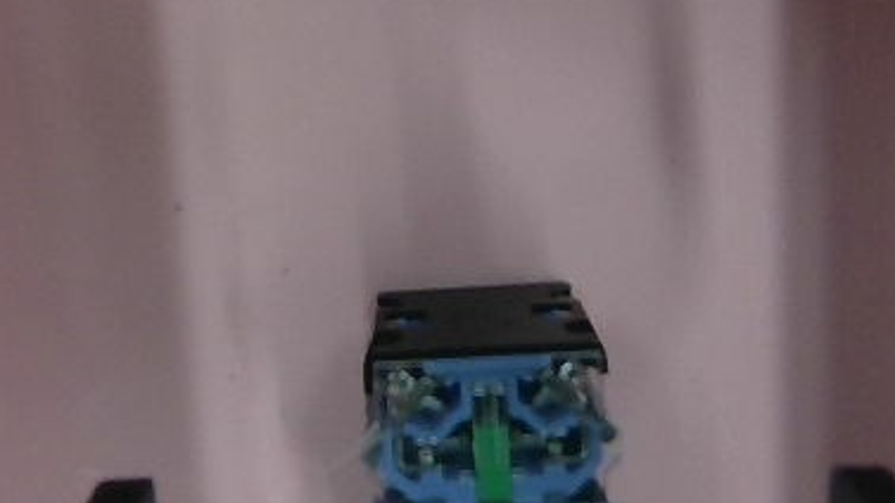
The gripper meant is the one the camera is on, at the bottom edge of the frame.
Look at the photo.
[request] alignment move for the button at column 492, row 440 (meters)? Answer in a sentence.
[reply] For a straight-on approach to the button at column 492, row 440, shift the end effector 0.001 m to the right and 0.010 m up.
